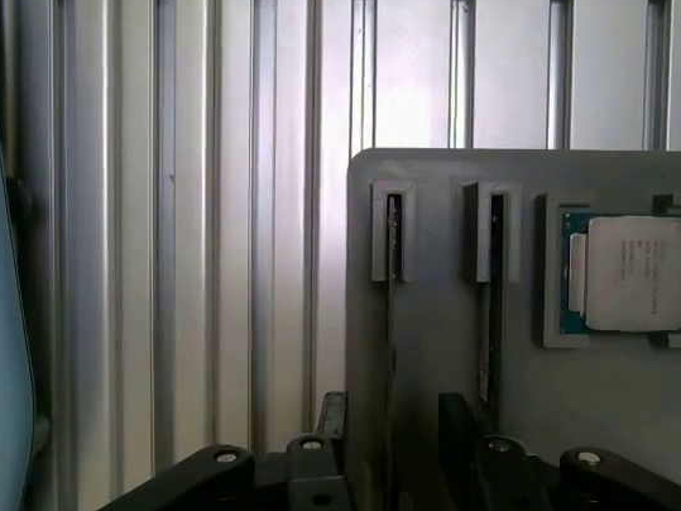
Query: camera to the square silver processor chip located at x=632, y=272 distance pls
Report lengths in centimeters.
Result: 17.8
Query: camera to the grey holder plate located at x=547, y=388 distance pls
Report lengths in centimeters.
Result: 19.3
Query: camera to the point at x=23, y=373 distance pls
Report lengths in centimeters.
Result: 17.5
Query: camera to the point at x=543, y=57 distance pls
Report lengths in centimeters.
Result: 19.7
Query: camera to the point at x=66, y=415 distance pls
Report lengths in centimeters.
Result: 20.6
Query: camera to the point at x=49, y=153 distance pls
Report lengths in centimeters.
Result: 20.3
